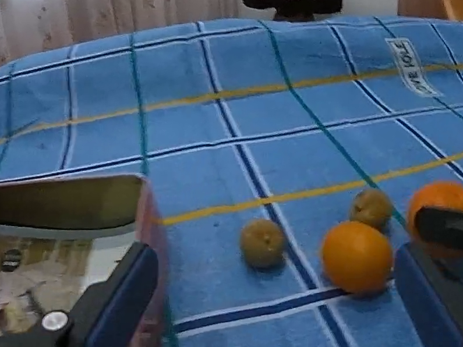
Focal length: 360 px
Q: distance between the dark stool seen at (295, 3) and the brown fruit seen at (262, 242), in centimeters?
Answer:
Around 191.7cm
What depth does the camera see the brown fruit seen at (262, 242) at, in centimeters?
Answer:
Around 18.4cm
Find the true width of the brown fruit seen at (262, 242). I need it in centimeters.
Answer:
Around 2.4cm
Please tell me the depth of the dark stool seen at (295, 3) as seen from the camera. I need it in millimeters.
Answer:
Around 1876mm
